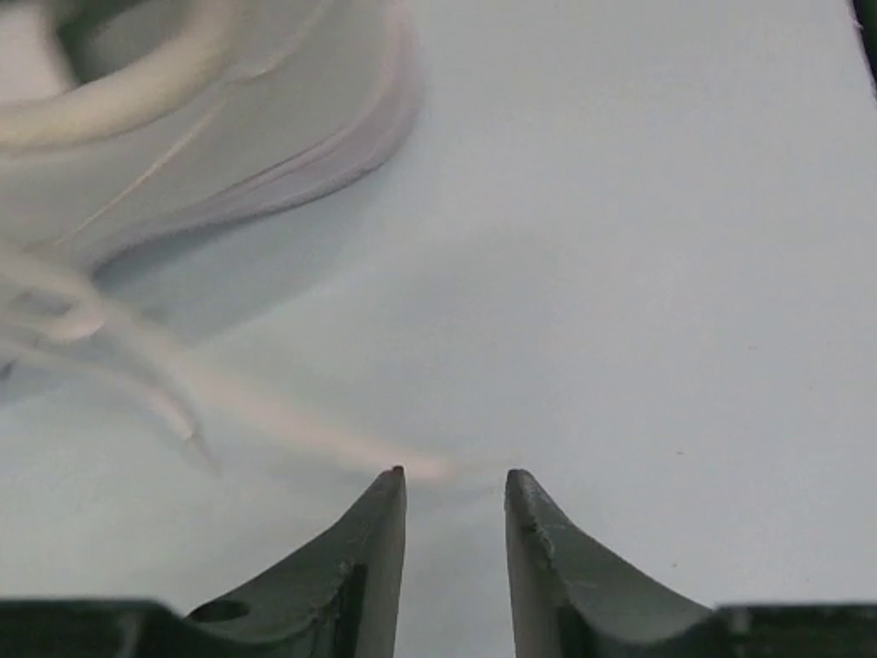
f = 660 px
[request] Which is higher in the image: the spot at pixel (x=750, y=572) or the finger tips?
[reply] the finger tips
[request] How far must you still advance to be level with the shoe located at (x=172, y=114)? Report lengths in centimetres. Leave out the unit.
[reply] 5.1
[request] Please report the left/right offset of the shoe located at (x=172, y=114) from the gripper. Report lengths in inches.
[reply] 2.2 to the left
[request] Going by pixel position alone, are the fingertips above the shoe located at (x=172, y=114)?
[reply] no
